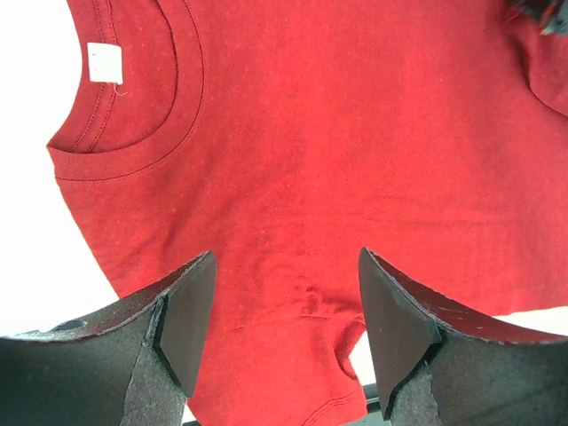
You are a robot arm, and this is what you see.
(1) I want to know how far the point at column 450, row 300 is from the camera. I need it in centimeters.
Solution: It's 9.2 cm away.
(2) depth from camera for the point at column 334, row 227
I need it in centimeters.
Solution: It's roughly 33.5 cm from the lens.
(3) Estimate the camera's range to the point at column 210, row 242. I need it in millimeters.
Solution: 291 mm.
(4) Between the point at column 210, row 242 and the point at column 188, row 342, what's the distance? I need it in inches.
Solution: About 7.4 in, straight-line.
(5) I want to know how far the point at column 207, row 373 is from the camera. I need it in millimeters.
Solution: Estimated at 303 mm.
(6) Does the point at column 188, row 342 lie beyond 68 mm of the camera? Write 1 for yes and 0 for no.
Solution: 1
